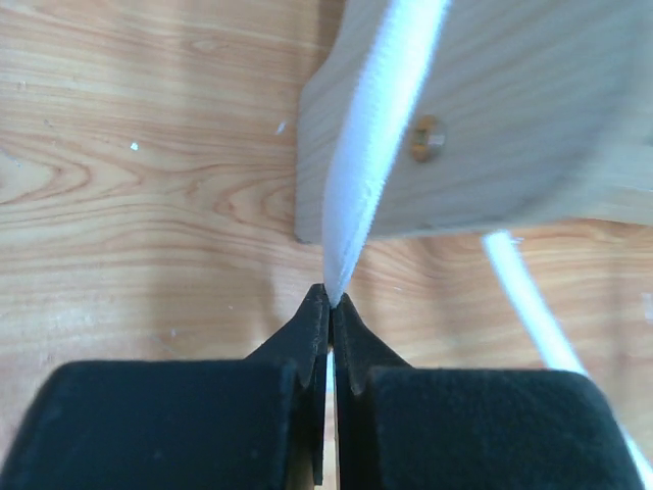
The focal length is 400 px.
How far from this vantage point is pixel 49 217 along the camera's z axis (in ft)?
0.487

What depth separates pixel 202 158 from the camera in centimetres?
17.3

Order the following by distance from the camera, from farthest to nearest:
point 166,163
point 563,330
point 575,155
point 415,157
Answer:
point 563,330 → point 166,163 → point 415,157 → point 575,155

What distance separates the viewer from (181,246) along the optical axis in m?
0.168

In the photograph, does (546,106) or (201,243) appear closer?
(546,106)

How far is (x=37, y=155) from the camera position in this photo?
14.7 cm

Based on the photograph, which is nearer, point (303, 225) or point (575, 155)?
point (575, 155)

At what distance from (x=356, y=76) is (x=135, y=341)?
0.134 metres

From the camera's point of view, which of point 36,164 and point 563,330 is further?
point 563,330

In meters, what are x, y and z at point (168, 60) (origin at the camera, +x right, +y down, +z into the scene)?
(-0.070, -0.080, 0.169)

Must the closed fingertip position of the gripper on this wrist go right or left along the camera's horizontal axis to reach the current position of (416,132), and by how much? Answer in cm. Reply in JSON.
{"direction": "right", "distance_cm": 2.3}

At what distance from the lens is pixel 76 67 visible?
0.505 ft

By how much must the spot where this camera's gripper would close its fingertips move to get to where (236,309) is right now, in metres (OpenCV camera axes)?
(-0.042, 0.009, 0.028)

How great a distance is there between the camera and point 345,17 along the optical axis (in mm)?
159

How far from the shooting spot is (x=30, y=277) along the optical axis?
0.476ft

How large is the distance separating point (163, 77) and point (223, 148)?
38 millimetres

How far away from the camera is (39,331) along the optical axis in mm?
146

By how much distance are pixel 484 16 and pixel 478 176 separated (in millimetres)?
36

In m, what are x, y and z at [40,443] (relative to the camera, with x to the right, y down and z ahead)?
(-0.022, 0.015, 0.030)

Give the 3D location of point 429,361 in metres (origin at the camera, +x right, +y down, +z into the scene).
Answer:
(0.053, 0.063, 0.221)

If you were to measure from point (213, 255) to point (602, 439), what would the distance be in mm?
161

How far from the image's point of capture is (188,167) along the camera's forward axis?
0.171 meters

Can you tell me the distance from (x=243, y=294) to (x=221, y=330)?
1.8cm

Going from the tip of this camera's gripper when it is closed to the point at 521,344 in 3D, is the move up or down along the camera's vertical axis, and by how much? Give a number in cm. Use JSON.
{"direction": "down", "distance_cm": 4.3}

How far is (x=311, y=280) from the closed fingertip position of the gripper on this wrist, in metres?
0.045

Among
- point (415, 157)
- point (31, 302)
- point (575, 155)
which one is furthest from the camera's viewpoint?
point (31, 302)

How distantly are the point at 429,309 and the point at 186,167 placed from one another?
0.474 ft
